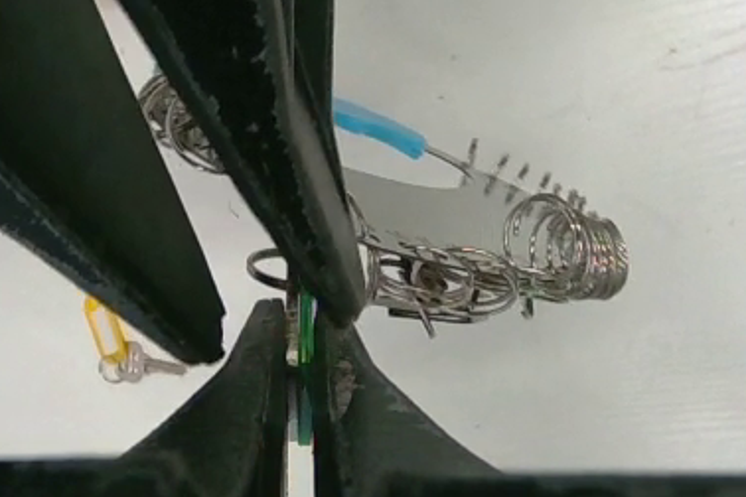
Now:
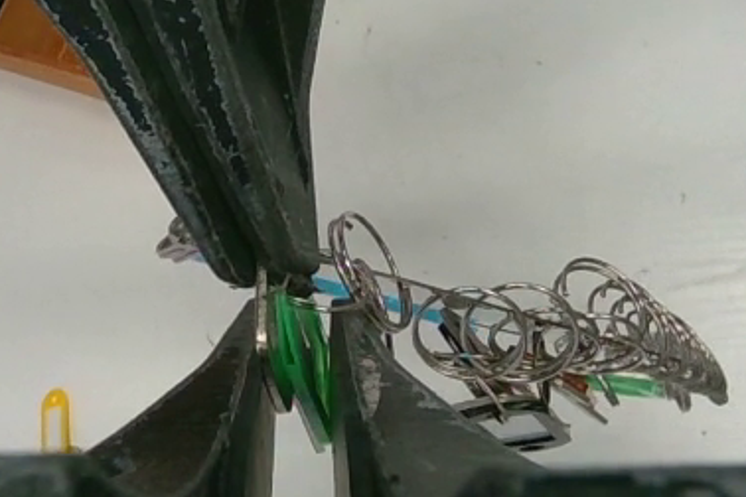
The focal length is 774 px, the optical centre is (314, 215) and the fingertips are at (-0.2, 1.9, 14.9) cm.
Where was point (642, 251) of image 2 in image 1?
[667, 30]
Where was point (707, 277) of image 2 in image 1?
[740, 44]
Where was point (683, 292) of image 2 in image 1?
[718, 64]
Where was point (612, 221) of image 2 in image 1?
[632, 3]
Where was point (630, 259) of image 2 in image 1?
[655, 41]
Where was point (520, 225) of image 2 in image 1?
[532, 28]
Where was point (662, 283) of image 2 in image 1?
[692, 59]
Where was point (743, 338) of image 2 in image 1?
out of view
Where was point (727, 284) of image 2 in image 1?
out of view
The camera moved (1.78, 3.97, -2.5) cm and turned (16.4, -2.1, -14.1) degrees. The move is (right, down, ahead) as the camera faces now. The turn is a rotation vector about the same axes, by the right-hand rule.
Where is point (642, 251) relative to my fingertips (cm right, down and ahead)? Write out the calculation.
In image 1: (667, 30)
Lens distortion: small
Without the rotation = (667, 30) rotated by (-16.4, 2.1, 14.1) degrees = (705, 347)
Shift in y = 347 - 251 = 96 px
Pixels from centre = 347 - 215 = 132 px
Depth = (focal length * move down - pixels from centre * move ahead) / shift = (774 * 3.97 - 132 * (-2.5)) / 96 = (3072.78 - (-330)) / 96 = 3402.78 / 96 = 35.4 cm
Right of the camera = (x - centre x) * depth / focal length = (642 - 314) * 35.4 / 774 = 15.0 cm
Down from the camera = (y - centre y) * depth / focal length = (251 - 215) * 35.4 / 774 = 1.6 cm
From the fingertips = (right, down, depth) - fingertips = (15.0, 1.6, 35.4) - (-0.2, 1.9, 14.9) = (15.2, -0.3, 20.5) cm
If I closed now, would that point be between the fingertips? no
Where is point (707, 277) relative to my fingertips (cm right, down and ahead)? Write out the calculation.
In image 1: (740, 44)
Lens distortion: small
Without the rotation = (740, 44) rotated by (-16.4, 2.1, 14.1) degrees = (779, 379)
Shift in y = 379 - 277 = 102 px
Pixels from centre = 379 - 215 = 164 px
Depth = (focal length * move down - pixels from centre * move ahead) / shift = (774 * 3.97 - 164 * (-2.5)) / 102 = (3072.78 - (-410)) / 102 = 3482.78 / 102 = 34.1 cm
Right of the camera ≈ 17.5 cm
Down from the camera ≈ 2.7 cm
From the fingertips = (right, down, depth) - fingertips = (17.5, 2.7, 34.1) - (-0.2, 1.9, 14.9) = (17.7, 0.8, 19.2) cm
If I closed now, would that point be between the fingertips? no
